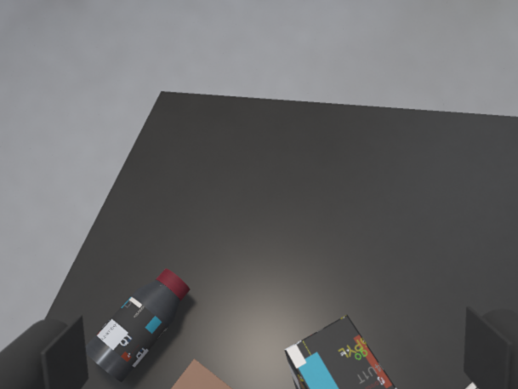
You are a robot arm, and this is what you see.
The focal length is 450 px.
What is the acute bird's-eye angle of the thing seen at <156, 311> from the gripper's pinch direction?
About 52 degrees
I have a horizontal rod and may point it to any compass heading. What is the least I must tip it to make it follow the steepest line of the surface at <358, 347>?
About 0 degrees
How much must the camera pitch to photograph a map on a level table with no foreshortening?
About 36 degrees
